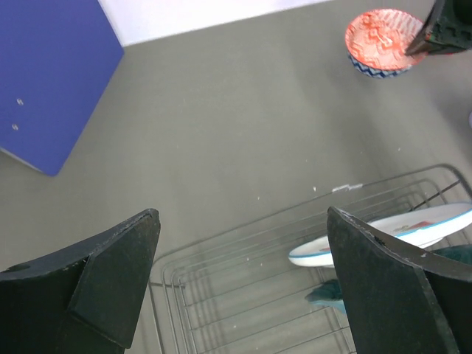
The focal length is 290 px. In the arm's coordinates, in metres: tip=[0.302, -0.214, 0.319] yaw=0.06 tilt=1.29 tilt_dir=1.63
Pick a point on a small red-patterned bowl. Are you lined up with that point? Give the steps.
Small red-patterned bowl: at (379, 36)
Where the gripper would land if lowered straight down: (241, 273)
Gap right in the picture ~ 0.216 m
Gap up in the picture ~ 0.344 m
Picture right, in the arm's axes = (cos(yaw), sin(yaw)) = (cos(0.06), sin(0.06)) = (0.998, 0.060)
Picture up, in the arm's axes = (-sin(yaw), cos(yaw)) = (-0.060, 0.998)
Move = gap right * picture right + gap up * picture up = 0.216 * (0.998, 0.060) + 0.344 * (-0.060, 0.998) = (0.195, 0.356) m
Target = tip + move = (0.302, -0.214) + (0.195, 0.356) = (0.497, 0.142) m
Length of the move = sqrt(0.195**2 + 0.356**2) = 0.406 m
Lined up (within 0.02 m)? 0.406 >= 0.02, so no
